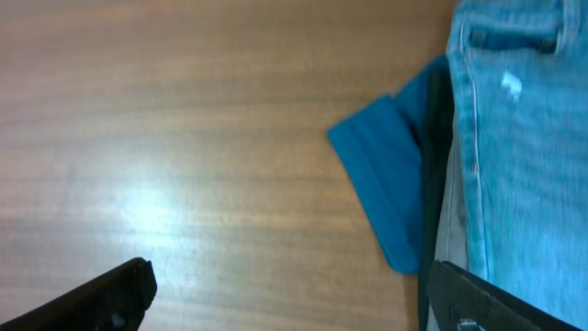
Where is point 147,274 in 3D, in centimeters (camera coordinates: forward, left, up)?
(9.4, 4.6, -3.5)

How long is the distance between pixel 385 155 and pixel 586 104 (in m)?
0.17

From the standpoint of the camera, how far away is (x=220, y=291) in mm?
295

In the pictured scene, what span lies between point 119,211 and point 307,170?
22.9 centimetres

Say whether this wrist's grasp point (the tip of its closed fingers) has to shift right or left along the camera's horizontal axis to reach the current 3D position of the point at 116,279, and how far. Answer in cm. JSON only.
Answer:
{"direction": "left", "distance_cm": 4.5}

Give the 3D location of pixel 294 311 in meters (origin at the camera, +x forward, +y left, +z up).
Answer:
(0.275, -0.003, -0.136)

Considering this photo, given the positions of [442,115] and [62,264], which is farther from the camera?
[62,264]

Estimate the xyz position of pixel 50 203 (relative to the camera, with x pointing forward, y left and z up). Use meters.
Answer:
(0.378, 0.308, -0.050)

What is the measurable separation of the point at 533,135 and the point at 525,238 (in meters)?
0.09

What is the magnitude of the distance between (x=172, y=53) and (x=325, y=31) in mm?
229

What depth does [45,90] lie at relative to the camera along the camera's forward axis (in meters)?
0.47

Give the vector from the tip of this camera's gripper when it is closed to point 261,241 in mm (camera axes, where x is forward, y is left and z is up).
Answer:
(213, 31, -44)

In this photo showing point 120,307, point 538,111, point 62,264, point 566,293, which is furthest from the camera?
point 62,264

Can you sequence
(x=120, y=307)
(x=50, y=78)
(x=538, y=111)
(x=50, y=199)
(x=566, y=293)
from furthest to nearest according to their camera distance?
1. (x=50, y=78)
2. (x=50, y=199)
3. (x=538, y=111)
4. (x=566, y=293)
5. (x=120, y=307)

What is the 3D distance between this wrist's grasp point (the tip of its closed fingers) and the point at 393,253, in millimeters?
207

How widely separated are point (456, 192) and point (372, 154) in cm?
8.9

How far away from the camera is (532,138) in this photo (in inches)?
9.90

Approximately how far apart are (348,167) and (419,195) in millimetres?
75

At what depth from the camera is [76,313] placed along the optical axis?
0.207 feet

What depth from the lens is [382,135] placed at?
1.025 feet

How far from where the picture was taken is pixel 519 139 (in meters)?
0.25

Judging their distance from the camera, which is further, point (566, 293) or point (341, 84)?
point (341, 84)

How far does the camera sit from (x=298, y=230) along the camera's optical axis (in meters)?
0.30

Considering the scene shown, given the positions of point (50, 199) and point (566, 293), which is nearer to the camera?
point (566, 293)

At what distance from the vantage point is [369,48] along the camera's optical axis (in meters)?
0.38

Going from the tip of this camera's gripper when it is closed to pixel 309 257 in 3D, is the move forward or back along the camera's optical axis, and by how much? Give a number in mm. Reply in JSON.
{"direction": "forward", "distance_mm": 197}

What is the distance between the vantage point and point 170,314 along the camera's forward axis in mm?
295
